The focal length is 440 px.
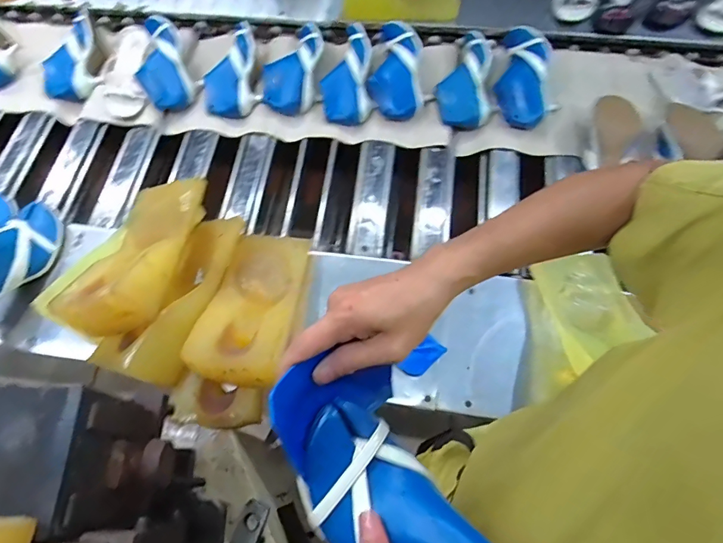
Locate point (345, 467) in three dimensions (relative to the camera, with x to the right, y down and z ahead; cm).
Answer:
(-1.3, 15.3, 34.5)

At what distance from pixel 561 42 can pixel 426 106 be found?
390 mm

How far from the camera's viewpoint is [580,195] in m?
0.38

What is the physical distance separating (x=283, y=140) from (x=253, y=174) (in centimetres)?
12.1

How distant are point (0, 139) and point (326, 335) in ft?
3.29

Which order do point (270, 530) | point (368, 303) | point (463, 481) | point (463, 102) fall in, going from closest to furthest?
point (368, 303), point (463, 481), point (270, 530), point (463, 102)

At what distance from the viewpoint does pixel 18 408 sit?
37.6 centimetres

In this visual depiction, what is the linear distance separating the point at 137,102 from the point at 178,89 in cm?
10.8

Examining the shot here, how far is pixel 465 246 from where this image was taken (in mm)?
371

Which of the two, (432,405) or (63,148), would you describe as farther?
(63,148)

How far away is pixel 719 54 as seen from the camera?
37.52 inches

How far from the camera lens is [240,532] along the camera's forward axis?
0.68 m

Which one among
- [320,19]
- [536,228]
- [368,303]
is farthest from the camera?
[320,19]

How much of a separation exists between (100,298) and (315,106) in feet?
1.95

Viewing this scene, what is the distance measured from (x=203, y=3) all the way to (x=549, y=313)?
105.1cm

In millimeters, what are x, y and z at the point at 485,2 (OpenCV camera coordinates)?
(285, -622, 1034)

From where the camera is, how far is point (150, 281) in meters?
0.60

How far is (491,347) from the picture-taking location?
744mm

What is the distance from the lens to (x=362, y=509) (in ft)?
1.08

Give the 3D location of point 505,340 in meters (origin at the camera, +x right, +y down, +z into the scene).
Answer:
(0.239, 0.115, 0.755)

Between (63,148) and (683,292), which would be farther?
(63,148)

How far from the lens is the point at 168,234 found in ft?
2.31

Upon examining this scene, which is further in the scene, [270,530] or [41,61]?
[41,61]
